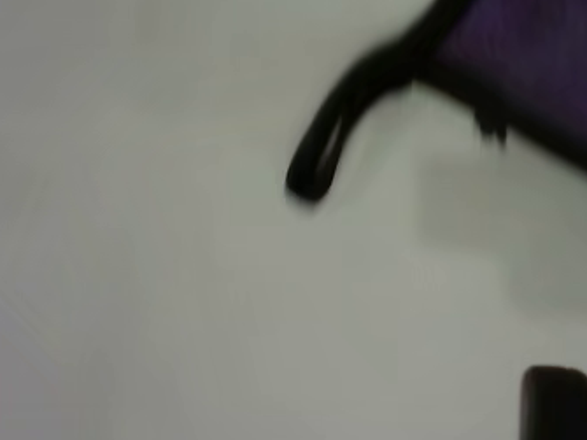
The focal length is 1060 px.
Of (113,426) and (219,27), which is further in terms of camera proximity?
(113,426)

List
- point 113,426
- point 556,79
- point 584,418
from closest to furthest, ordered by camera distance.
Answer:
point 584,418 < point 556,79 < point 113,426

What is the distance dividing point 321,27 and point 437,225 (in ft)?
0.19

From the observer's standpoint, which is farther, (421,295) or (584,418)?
(421,295)

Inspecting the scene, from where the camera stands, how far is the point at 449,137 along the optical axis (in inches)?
10.19

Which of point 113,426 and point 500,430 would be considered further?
point 113,426

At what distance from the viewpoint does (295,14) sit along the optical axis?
0.26 m

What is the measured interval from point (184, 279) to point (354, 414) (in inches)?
2.21

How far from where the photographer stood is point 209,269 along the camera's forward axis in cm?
27.9

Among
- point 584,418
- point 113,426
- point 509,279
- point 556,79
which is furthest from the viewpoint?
point 113,426

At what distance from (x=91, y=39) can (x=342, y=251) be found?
0.08 metres

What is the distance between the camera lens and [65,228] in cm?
28.5

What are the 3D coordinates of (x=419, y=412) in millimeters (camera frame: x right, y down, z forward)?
(32, 49, 275)

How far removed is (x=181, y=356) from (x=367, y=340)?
0.05 m

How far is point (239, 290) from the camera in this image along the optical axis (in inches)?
10.97

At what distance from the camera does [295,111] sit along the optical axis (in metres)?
0.27

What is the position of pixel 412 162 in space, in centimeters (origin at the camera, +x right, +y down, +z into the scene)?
(2.9, -1.4, 26.2)

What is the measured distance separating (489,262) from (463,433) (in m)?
0.04

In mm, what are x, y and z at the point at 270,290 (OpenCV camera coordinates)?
(-6, 18, 277)

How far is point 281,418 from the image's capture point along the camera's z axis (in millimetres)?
283

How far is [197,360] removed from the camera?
285 mm

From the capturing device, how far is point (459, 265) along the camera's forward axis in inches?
10.43

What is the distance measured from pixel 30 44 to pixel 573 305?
15.2 centimetres
